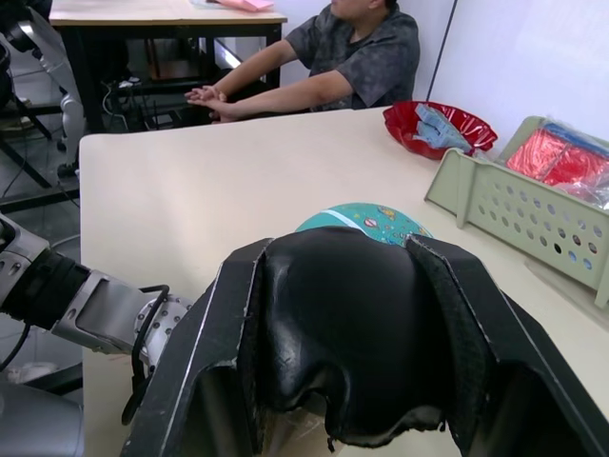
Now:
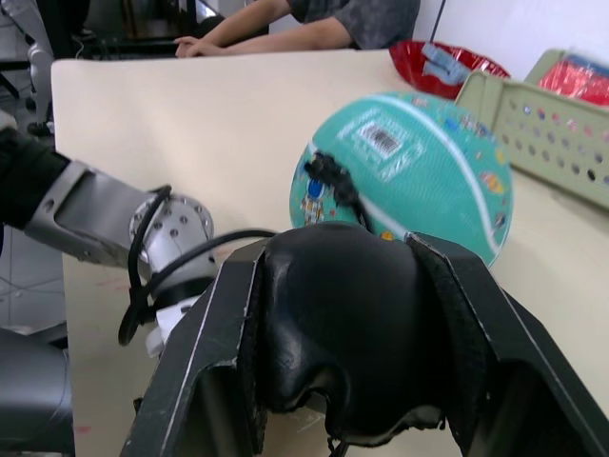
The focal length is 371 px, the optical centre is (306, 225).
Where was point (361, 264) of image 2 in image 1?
on the gripper
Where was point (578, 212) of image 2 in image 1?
[547, 282]
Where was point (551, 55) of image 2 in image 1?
[531, 122]
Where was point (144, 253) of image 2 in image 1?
[144, 349]
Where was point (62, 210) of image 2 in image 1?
[81, 315]
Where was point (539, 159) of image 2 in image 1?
[511, 229]
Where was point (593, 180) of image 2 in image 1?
[559, 252]
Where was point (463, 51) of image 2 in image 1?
[455, 110]
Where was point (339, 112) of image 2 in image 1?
[308, 221]
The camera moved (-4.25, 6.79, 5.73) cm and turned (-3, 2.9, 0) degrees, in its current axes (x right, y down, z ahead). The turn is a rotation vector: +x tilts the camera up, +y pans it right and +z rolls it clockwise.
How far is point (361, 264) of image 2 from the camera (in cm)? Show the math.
Same point in image 1: it moves with the camera, so can't triangulate
Depth: about 7.2 cm
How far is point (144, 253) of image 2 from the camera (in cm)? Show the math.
Same point in image 1: (144, 349)
Lens distortion: small
With the camera's turn undone = (144, 349) rotated by (3, -2.9, 0) degrees = (124, 330)
Shift in y = 330 - 253 = 77 px
Pixels from centre = 330 - 225 = 105 px
Depth = (focal length * move down - pixels from centre * move ahead) / shift = (371 * 6.79 - 105 * 5.73) / 77 = (2519.09 - 601.65) / 77 = 1917.44 / 77 = 24.9 cm
